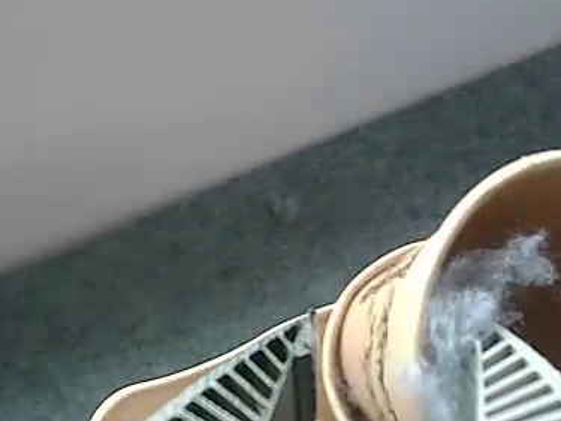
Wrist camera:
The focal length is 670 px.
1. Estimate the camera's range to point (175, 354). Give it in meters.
0.394m.
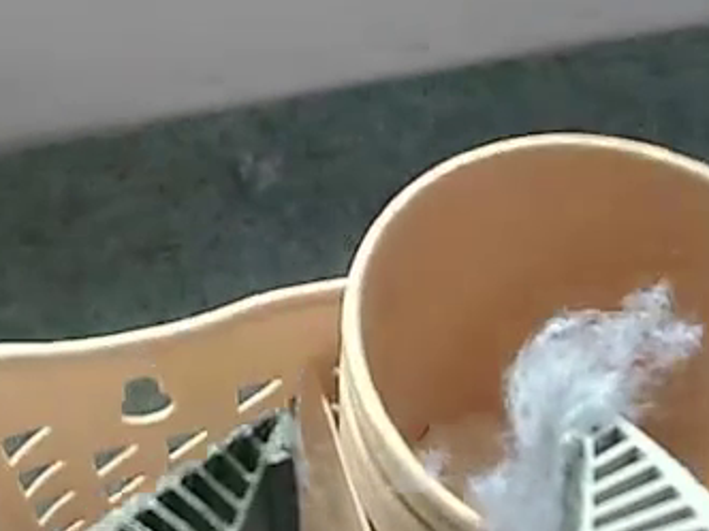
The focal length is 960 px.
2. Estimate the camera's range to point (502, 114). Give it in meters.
0.449m.
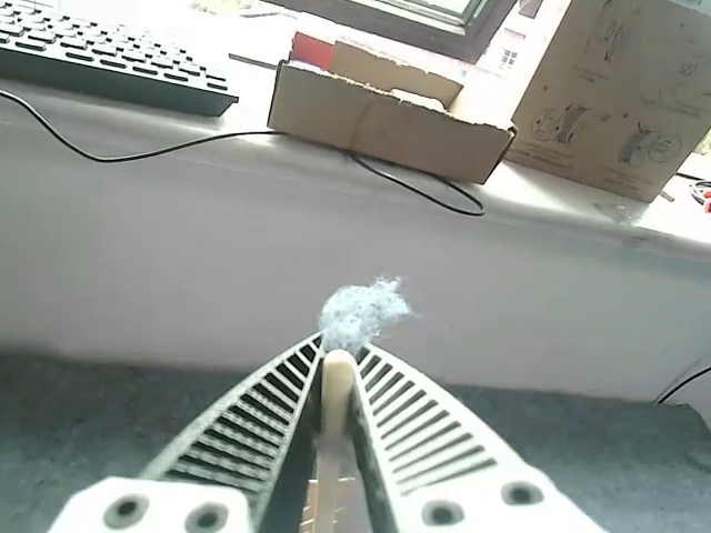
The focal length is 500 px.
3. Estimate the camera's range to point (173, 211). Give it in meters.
0.419m.
